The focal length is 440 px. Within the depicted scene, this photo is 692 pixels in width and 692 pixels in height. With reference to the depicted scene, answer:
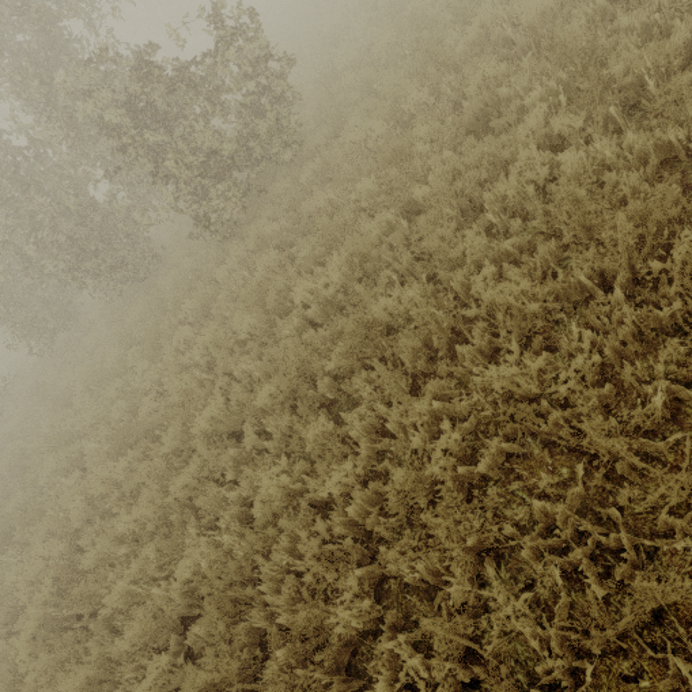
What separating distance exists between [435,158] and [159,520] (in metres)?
6.39

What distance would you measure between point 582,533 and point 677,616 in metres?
0.65

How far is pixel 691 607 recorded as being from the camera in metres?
2.45

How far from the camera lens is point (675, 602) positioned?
251 cm

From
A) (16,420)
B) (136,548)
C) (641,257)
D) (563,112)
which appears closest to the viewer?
(641,257)

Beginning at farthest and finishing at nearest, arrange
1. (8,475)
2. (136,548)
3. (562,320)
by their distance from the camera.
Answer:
(8,475) → (136,548) → (562,320)

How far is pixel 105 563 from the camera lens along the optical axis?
22.1ft

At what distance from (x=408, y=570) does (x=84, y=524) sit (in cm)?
681

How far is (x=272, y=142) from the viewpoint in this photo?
948cm

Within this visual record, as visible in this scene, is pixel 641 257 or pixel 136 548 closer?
pixel 641 257

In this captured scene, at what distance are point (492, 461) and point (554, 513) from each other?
660mm

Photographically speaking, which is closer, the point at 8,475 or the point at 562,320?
the point at 562,320

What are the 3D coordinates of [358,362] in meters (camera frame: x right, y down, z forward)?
(0.15, 0.19, 5.02)

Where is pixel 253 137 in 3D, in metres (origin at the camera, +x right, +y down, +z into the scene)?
(-1.98, -4.48, 9.52)

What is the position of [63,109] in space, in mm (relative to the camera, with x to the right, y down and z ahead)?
(-6197, -5187, 9847)

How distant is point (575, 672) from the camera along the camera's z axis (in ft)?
8.67

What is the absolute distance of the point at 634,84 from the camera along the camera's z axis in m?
4.43

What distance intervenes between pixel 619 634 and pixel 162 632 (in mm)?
4618

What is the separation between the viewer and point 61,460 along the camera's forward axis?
9.30 m

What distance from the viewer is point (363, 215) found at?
22.0ft

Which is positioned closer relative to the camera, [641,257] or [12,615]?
[641,257]

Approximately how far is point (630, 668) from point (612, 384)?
188 centimetres

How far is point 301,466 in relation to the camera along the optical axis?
15.6 feet
